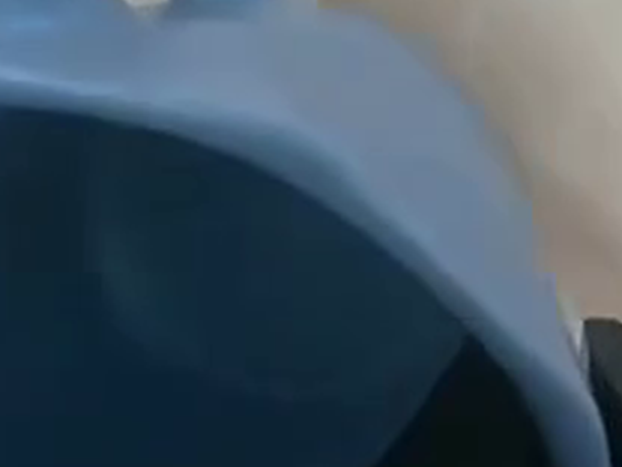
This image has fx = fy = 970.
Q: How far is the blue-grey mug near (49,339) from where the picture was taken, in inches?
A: 5.7 in.
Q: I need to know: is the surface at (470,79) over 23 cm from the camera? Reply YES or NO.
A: NO.
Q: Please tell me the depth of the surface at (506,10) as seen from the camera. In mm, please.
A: 158 mm.
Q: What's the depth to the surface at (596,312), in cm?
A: 17.8 cm.
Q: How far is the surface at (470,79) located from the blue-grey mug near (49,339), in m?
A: 0.078 m.
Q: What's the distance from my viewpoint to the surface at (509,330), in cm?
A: 7.4 cm.
